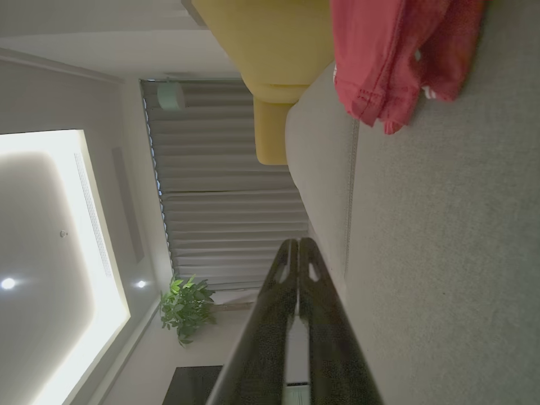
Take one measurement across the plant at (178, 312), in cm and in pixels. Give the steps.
Physical span ≈ 69.8 cm
Edge pixels: (162, 326), (207, 289)
Apparent span = sqrt((207 - 162)^2 + (326 - 289)^2) = 58 px
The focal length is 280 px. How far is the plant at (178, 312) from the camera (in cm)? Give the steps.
Depth = focal length * physical span / apparent span = 280 * 69.8 / 58 = 337.0 cm
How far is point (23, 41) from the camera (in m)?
1.563
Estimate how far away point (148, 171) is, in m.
3.518
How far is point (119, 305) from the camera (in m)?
3.008
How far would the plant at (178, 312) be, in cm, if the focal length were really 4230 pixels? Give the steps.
Depth = focal length * physical span / apparent span = 4230 * 69.8 / 58 = 5090.6 cm
